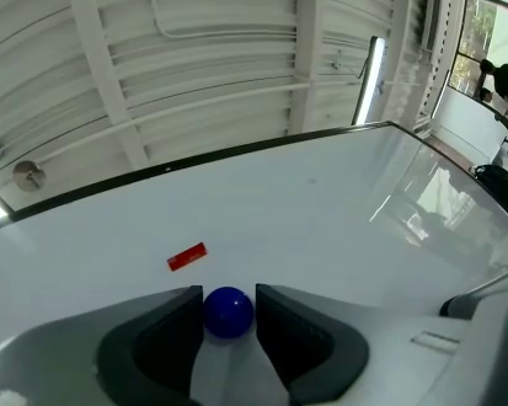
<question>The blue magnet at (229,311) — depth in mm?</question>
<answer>Maybe 92 mm.</answer>
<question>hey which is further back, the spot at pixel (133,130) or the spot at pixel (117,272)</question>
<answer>The spot at pixel (133,130).</answer>
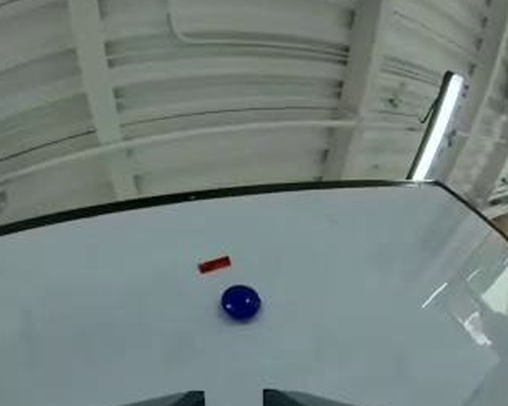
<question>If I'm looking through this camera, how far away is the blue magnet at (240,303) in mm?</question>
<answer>I'd say 161 mm.</answer>
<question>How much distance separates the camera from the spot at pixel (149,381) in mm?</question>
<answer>Around 110 mm.</answer>
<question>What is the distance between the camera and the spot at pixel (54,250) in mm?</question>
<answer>183 mm.</answer>
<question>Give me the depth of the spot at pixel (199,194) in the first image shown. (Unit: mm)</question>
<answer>156 mm, roughly.</answer>
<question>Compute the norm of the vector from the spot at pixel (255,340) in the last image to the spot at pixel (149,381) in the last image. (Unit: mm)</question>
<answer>Somewhere around 72 mm.</answer>
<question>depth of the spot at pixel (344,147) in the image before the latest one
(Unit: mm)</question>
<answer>246 mm from the camera.</answer>
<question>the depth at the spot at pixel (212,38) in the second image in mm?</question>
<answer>I'd say 1219 mm.</answer>
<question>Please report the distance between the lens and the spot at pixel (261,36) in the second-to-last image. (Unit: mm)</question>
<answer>Roughly 1087 mm.</answer>
